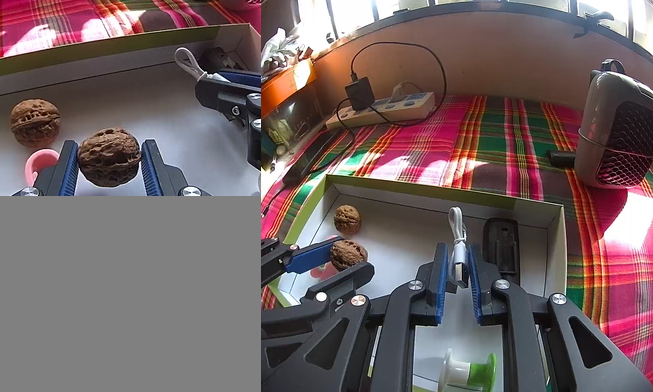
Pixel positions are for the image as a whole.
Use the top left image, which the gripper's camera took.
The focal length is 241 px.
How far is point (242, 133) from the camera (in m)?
0.155
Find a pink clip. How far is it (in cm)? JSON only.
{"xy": [39, 161], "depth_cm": 12.0}
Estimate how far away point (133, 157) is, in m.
0.108
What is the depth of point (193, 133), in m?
0.154
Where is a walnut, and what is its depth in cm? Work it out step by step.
Pixel: (109, 157)
Endpoints: (79, 165), (140, 150)
Span in the image = √((140 - 79)² + (165 - 150)²) = 63 px
True span ≈ 2.9 cm
Distance from the camera = focal length × true span / span in the image = 241 × 2.9 / 63 = 11.1 cm
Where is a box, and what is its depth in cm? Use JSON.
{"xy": [226, 39], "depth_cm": 19.0}
